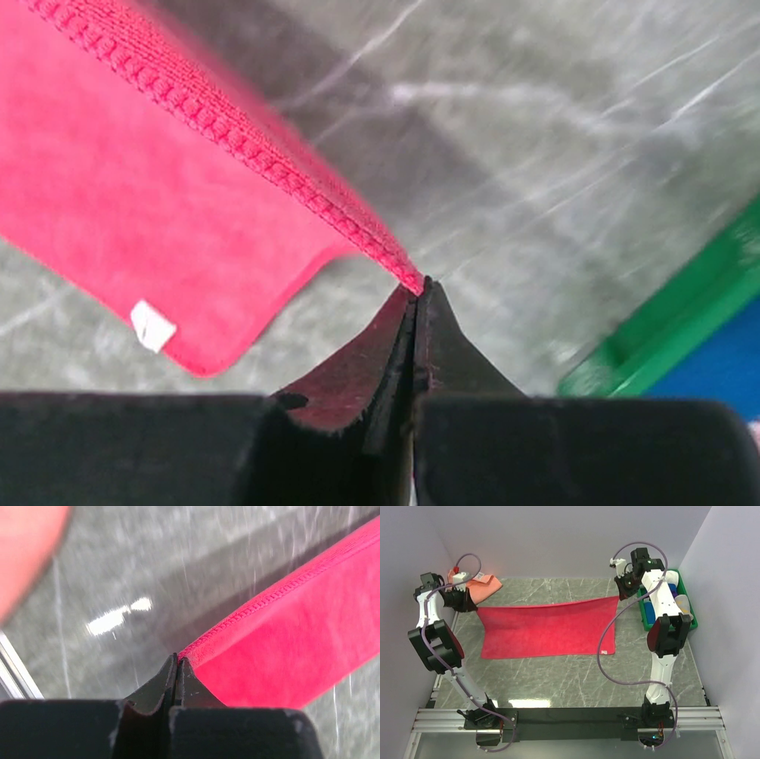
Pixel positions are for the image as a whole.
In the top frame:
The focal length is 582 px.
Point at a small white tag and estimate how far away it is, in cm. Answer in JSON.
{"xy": [146, 323], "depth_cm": 32.6}
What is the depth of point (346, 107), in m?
0.287
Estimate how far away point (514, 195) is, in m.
0.300
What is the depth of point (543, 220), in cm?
30.4
